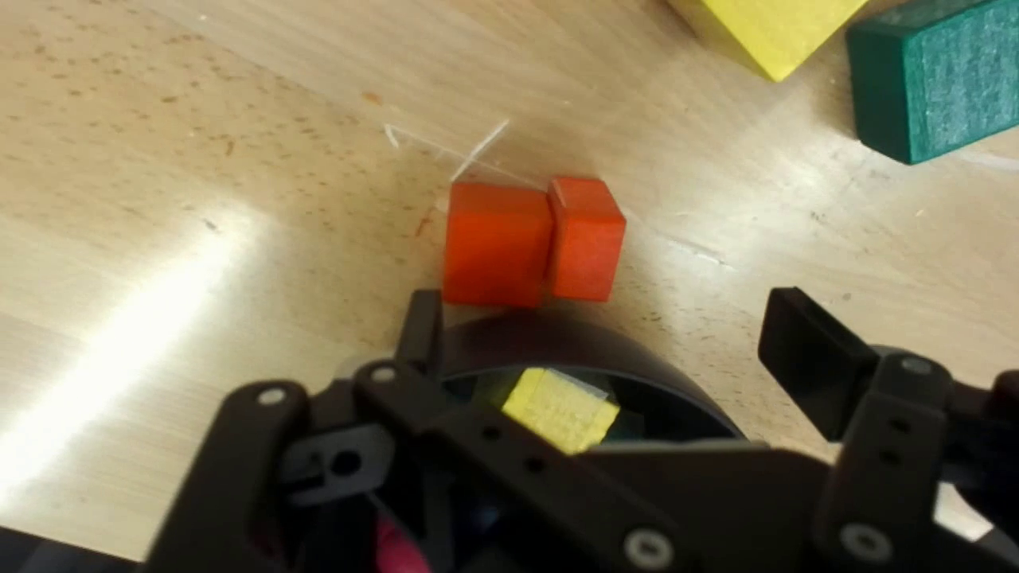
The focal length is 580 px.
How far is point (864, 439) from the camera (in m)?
0.09
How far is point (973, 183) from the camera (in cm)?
21.3
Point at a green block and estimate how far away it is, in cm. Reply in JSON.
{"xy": [935, 48], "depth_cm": 16.3}
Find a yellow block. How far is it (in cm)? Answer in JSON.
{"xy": [553, 404], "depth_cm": 20.5}
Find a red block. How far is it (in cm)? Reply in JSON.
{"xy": [500, 217], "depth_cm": 18.0}
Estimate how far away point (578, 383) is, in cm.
20.5
